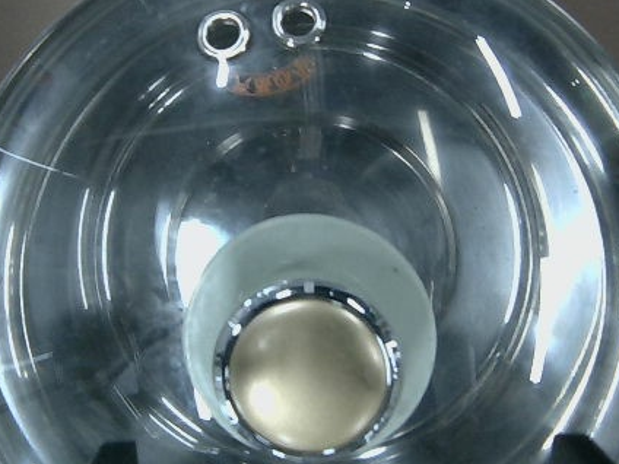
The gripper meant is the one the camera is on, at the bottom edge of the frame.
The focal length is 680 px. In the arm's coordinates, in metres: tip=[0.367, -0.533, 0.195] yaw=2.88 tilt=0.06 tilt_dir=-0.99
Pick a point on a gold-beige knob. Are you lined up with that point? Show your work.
Gold-beige knob: pixel (307, 374)
Going straight down, the gripper lands at: (340, 456)
Gap right in the image ~ -0.008 m
Gap up in the image ~ 0.021 m
Image right, in the arm's axes = (cos(yaw), sin(yaw)) = (cos(2.88), sin(2.88)) = (-0.966, 0.259)
Image up, in the arm's axes = (-sin(yaw), cos(yaw)) = (-0.259, -0.966)
Move = gap right * image right + gap up * image up = -0.008 * (-0.966, 0.259) + 0.021 * (-0.259, -0.966) = (0.002, -0.022) m
Goal = tip + move = (0.367, -0.533) + (0.002, -0.022) = (0.369, -0.555) m
Distance to move = sqrt(0.002**2 + (-0.022)**2) = 0.022 m
Lined up (within 0.02 m)? 0.022 >= 0.02, so no
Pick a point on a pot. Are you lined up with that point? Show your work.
Pot: pixel (317, 221)
Going straight down, the gripper lands at: (340, 456)
Gap right in the image ~ -0.004 m
Gap up in the image ~ 0.055 m
Image right, in the arm's axes = (cos(yaw), sin(yaw)) = (cos(2.88), sin(2.88)) = (-0.966, 0.259)
Image up, in the arm's axes = (-sin(yaw), cos(yaw)) = (-0.259, -0.966)
Move = gap right * image right + gap up * image up = -0.004 * (-0.966, 0.259) + 0.055 * (-0.259, -0.966) = (-0.010, -0.054) m
Goal = tip + move = (0.367, -0.533) + (-0.010, -0.054) = (0.357, -0.587) m
Distance to move = sqrt((-0.010)**2 + (-0.054)**2) = 0.055 m
Lined up (within 0.02 m)? 0.055 >= 0.02, so no
